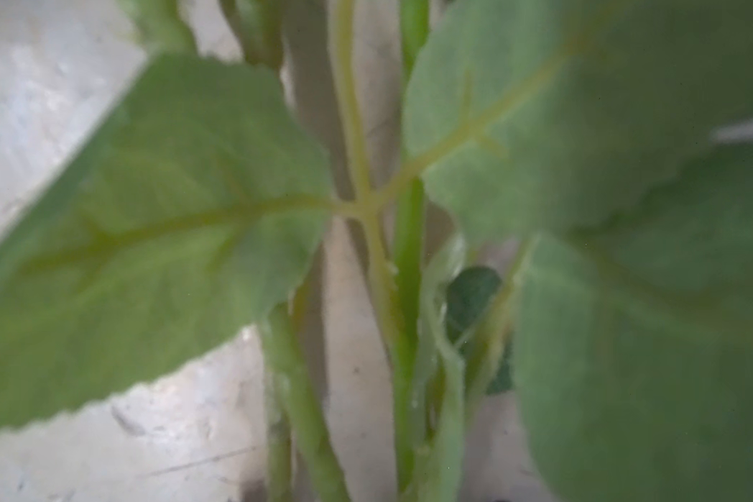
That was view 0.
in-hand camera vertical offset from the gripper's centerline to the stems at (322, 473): 1.7 centimetres up
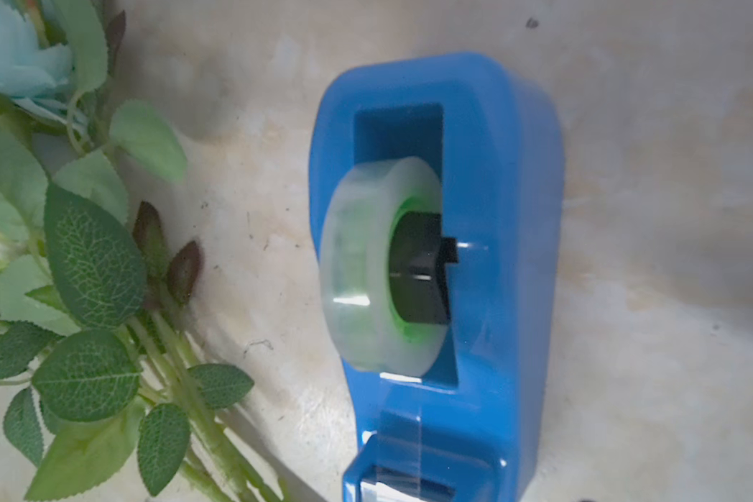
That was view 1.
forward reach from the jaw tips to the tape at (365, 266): 2.1 centimetres
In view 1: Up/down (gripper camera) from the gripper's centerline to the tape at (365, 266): Up
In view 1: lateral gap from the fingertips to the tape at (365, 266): 0.2 centimetres to the left
